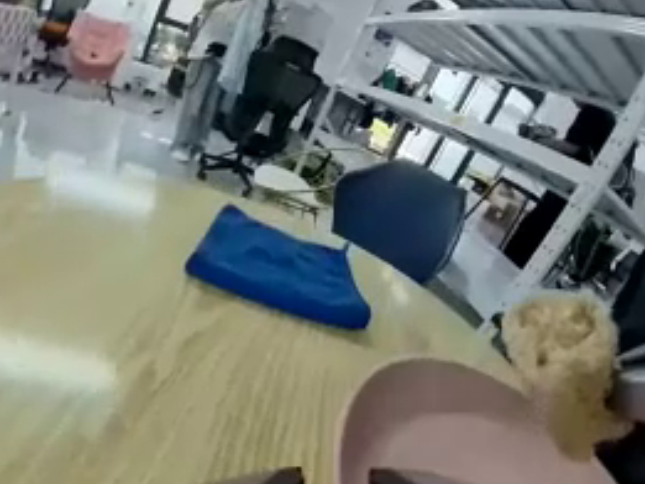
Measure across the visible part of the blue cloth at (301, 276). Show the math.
Physical span ~ 15.4 cm
Edges: (204, 238), (365, 301)
Span in pixels = sqrt((365 - 204)**2 + (301 - 238)**2) = 173 px
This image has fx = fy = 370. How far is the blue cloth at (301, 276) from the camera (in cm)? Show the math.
Depth = focal length * physical span / span in pixels = 370 * 15.4 / 173 = 32.9 cm
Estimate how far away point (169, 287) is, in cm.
26.0
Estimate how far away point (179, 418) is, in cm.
17.9
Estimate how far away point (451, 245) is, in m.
1.025
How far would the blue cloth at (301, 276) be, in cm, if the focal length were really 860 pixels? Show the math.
Depth = focal length * physical span / span in pixels = 860 * 15.4 / 173 = 76.6 cm
